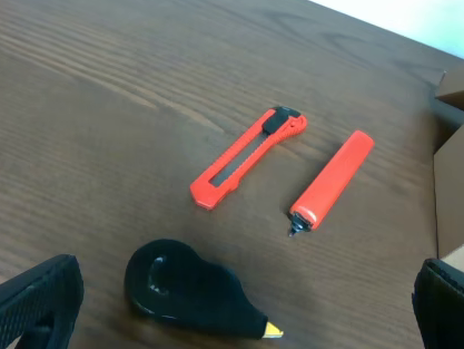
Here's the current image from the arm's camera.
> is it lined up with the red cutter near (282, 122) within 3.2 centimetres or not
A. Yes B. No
B
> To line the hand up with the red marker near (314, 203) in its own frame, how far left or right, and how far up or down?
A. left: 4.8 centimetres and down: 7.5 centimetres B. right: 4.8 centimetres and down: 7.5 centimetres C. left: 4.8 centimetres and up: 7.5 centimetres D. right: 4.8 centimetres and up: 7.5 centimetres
B
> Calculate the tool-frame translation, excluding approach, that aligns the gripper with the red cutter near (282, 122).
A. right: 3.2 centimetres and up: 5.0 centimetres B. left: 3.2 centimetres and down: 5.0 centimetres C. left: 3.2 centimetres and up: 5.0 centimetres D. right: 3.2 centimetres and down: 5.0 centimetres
D
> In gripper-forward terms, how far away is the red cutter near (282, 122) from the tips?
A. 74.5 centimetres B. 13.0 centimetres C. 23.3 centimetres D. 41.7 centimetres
C
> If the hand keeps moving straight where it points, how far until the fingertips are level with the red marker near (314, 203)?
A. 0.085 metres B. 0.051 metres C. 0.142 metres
C
